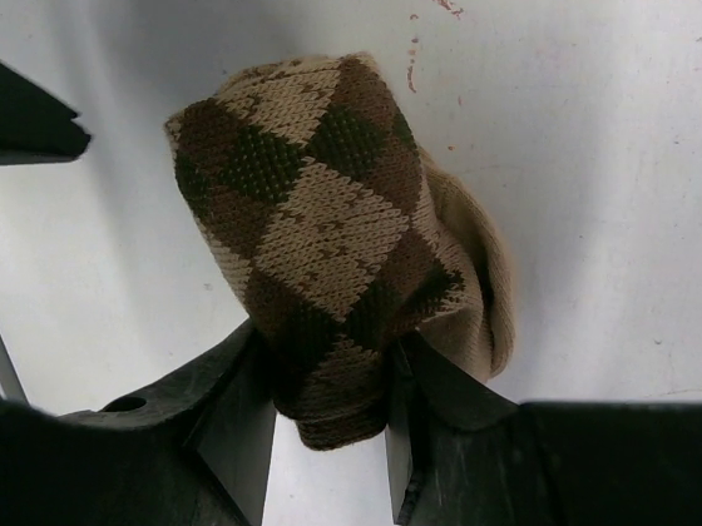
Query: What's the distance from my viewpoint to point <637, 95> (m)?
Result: Roughly 0.113 metres from the viewpoint.
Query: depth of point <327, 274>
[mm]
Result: About 101 millimetres from the camera.
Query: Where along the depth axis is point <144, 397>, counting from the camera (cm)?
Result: It's roughly 7.9 centimetres from the lens.
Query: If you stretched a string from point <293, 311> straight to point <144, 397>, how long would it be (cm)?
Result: It's about 3.4 centimetres.
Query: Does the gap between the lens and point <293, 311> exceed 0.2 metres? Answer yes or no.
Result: no
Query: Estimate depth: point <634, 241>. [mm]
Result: Somewhere near 127 millimetres.
